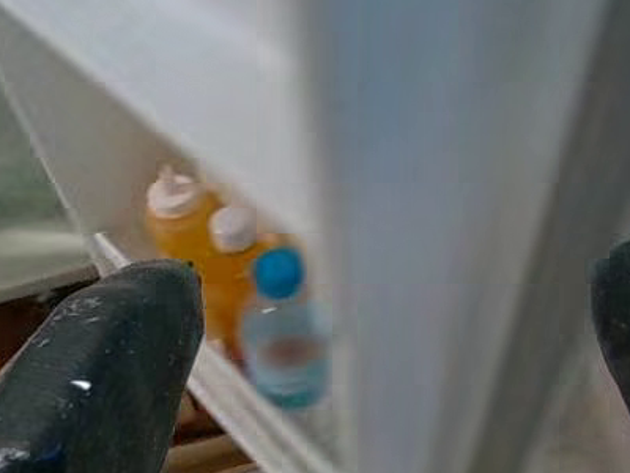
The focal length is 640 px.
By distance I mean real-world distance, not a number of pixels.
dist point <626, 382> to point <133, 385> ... 7cm
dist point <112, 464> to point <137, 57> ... 31cm
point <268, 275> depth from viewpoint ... 42cm
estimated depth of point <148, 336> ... 8cm
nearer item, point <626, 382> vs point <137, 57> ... Point <626, 382>
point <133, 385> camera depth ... 7cm
